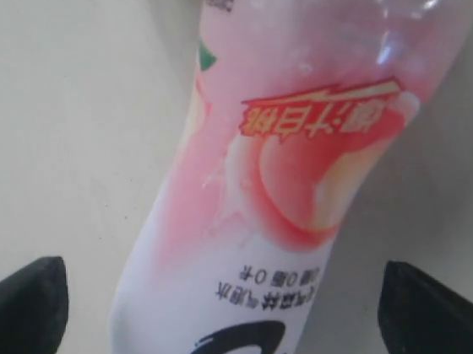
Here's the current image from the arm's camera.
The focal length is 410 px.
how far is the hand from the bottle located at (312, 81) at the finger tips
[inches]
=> 2.5 inches.
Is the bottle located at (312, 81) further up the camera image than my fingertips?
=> Yes.
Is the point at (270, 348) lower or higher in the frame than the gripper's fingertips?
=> Lower.
